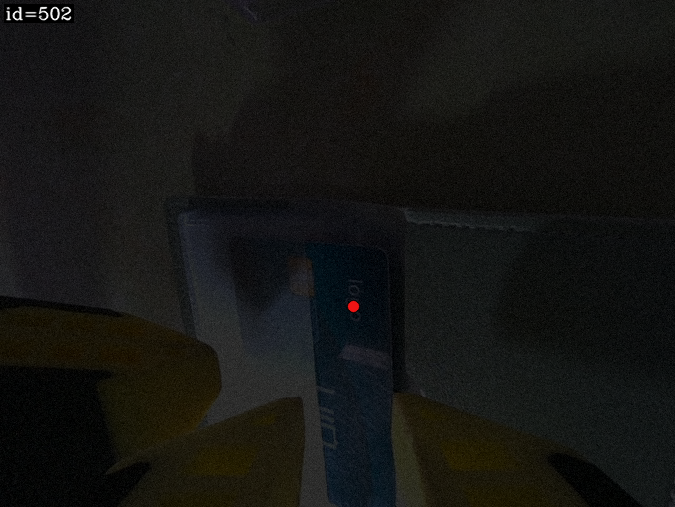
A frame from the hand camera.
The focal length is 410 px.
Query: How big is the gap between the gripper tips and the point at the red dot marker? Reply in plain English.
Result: Around 1.1 inches to the point at the red dot marker.
